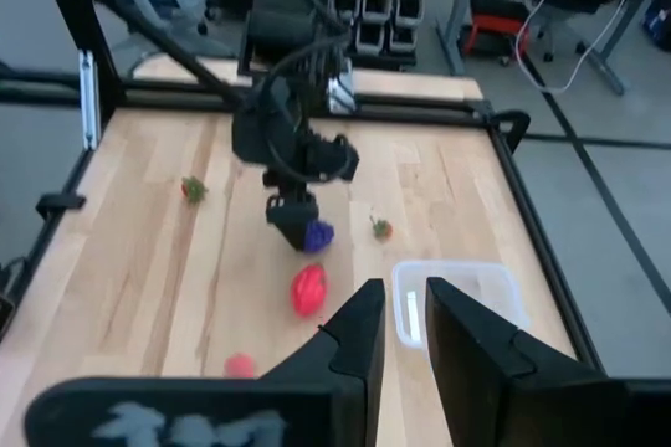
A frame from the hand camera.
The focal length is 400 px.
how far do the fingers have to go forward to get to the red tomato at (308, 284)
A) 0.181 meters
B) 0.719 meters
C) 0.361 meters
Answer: C)
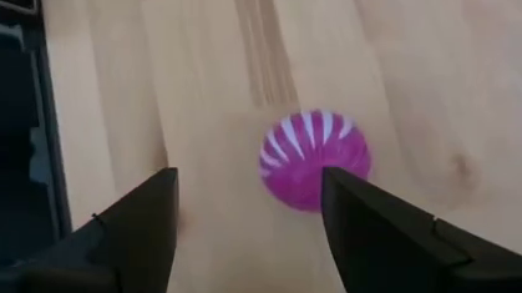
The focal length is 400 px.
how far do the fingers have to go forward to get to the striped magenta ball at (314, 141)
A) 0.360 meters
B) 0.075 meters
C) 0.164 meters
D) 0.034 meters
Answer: B)
